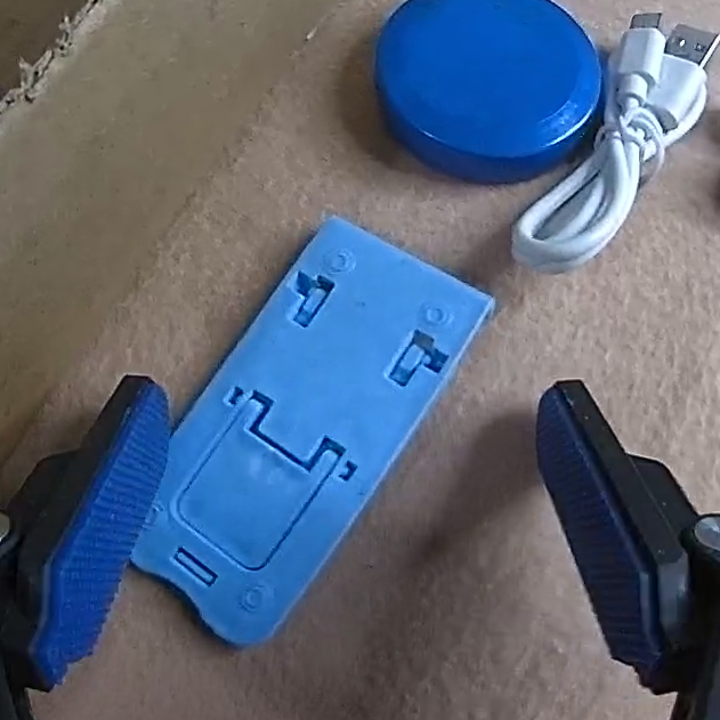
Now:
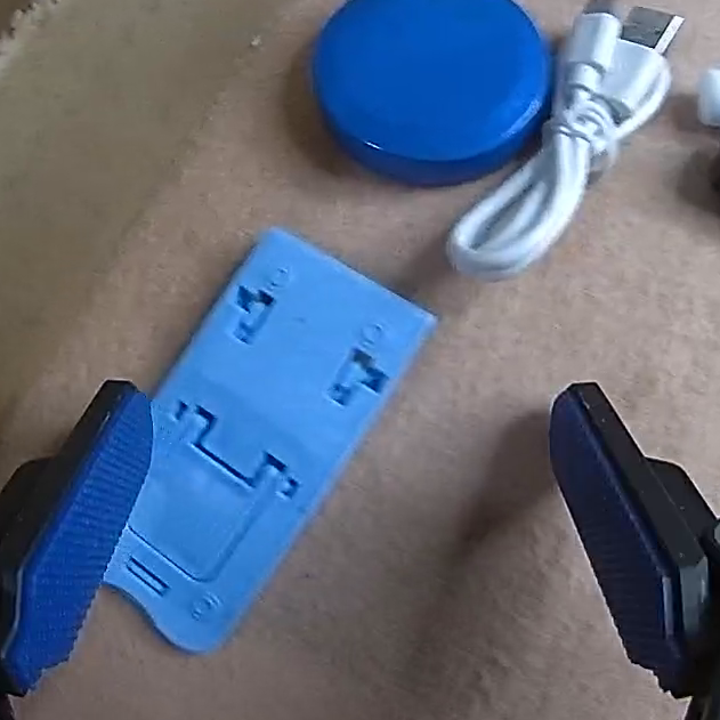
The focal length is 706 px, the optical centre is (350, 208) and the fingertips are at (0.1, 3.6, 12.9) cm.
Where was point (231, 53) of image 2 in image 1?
[291, 43]
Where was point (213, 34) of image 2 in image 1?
[283, 20]
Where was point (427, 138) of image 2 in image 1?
[487, 136]
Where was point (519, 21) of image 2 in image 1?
[573, 30]
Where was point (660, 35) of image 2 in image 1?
[704, 51]
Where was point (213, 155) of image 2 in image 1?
[269, 144]
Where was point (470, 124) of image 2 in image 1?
[527, 125]
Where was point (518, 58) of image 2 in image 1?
[573, 65]
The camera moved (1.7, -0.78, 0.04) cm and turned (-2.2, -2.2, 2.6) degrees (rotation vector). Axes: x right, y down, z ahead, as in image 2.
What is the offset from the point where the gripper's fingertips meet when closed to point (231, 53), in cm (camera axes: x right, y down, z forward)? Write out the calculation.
Match in image 1: (291, 43)
Lens distortion: small
Corrected for the turn = (291, 43) rotated by (2.2, 2.2, -2.6) degrees = (310, 17)
Disparity in x = 310 - 231 = 79 px
Pixels from centre = 310 - 350 = -40 px
Depth = (focal length * move right - pixels from centre * move ahead) / disparity = (706 * 1.7 - (-40) * 0.04) / 79 = (1200.2 - (-1.6)) / 79 = 1201.8 / 79 = 15.2 cm
Right of the camera = (x - centre x) * depth / focal length = (231 - 350) * 15.2 / 706 = -2.6 cm
Down from the camera = (y - centre y) * depth / focal length = (53 - 208) * 15.2 / 706 = -3.3 cm
Offset = (right, down, depth) - fingertips = (-2.6, -3.3, 15.2) - (0.1, 3.6, 12.9) = (-2.7, -6.9, 2.3) cm
Between the fingers? no
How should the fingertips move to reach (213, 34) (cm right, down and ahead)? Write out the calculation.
Match in image 1: (283, 20)
Lens distortion: small
Corrected for the turn = (283, 20) rotated by (2.2, 2.2, -2.6) degrees = (301, -6)
Disparity in x = 301 - 213 = 88 px
Pixels from centre = 301 - 350 = -49 px
Depth = (focal length * move right - pixels from centre * move ahead) / disparity = (706 * 1.7 - (-49) * 0.04) / 88 = (1200.2 - (-1.96)) / 88 = 1202.16 / 88 = 13.7 cm
Right of the camera: about -2.7 cm
Down from the camera: about -3.5 cm
Offset = (right, down, depth) - fingertips = (-2.7, -3.5, 13.7) - (0.1, 3.6, 12.9) = (-2.8, -7.1, 0.8) cm
Between the fingers? no
